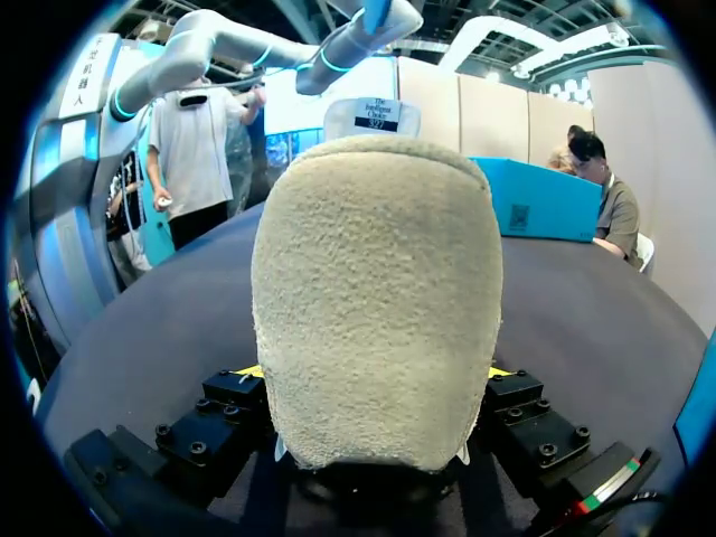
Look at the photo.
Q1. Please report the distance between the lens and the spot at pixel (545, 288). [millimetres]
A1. 221 mm

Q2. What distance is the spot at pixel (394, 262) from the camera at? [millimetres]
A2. 52 mm

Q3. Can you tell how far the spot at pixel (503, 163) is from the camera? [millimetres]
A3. 332 mm

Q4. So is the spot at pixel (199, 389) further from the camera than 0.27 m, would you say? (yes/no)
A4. no

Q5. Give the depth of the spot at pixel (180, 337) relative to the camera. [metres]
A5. 0.155 m

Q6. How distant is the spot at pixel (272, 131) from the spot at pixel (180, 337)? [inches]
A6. 76.8 in

